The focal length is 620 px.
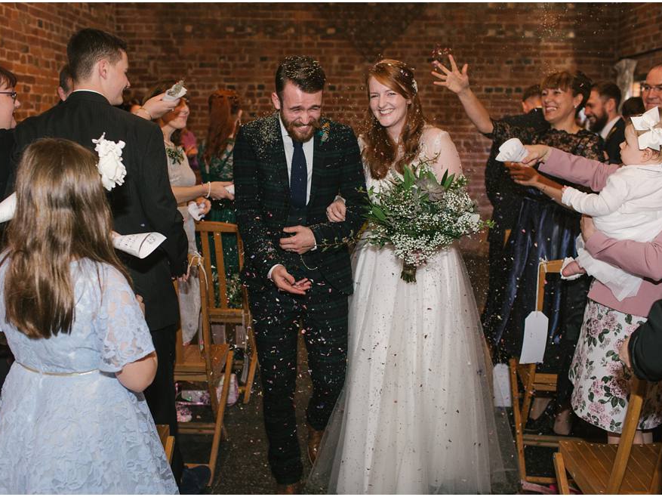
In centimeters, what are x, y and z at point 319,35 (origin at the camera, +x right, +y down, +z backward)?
(-14, -259, -757)

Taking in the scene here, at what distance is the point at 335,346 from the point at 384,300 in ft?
0.97

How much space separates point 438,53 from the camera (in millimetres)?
7764

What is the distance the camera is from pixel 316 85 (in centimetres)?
255

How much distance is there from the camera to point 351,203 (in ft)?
9.02

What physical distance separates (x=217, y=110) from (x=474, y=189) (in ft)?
13.7

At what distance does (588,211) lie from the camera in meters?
2.51

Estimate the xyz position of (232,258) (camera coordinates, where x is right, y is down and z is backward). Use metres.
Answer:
(-0.71, 0.07, -4.46)

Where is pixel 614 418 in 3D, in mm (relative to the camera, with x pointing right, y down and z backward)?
(1159, 692, -2544)

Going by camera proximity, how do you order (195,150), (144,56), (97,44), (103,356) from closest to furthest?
(103,356)
(97,44)
(195,150)
(144,56)

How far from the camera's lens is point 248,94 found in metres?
7.52

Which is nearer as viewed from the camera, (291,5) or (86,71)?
(86,71)

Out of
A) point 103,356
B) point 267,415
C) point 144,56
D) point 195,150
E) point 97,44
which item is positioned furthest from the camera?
point 144,56

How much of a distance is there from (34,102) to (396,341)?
4.71m

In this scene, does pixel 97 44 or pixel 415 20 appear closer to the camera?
pixel 97 44

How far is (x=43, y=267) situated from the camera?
1596 mm

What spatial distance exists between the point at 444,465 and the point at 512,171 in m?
1.59

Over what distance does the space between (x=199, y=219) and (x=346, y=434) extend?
186cm

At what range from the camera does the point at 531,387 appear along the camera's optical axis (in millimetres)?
3057

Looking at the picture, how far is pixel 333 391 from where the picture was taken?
110 inches

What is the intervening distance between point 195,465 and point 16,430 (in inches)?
57.3

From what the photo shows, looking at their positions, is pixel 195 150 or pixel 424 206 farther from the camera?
pixel 195 150

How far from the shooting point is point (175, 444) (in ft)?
8.85
